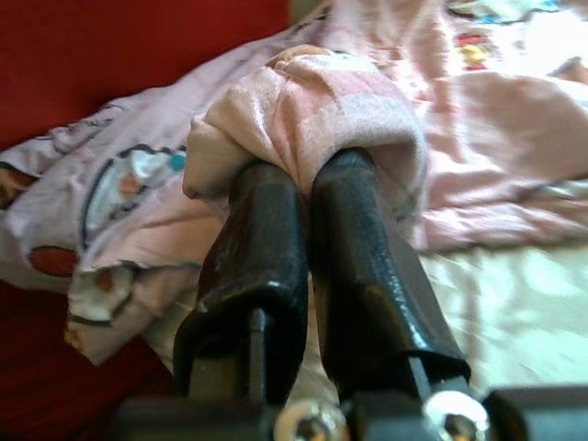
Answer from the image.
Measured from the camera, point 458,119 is 44.3 cm away.
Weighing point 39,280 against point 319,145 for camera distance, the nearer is point 319,145.
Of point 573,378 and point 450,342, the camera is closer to point 450,342.
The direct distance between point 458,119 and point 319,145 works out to 43.1 cm.
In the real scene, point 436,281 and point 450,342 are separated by 33.3 cm, point to point.
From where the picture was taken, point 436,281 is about 37.9 cm away.
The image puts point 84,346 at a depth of 41.0 cm.
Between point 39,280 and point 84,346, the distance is 15.5 cm.
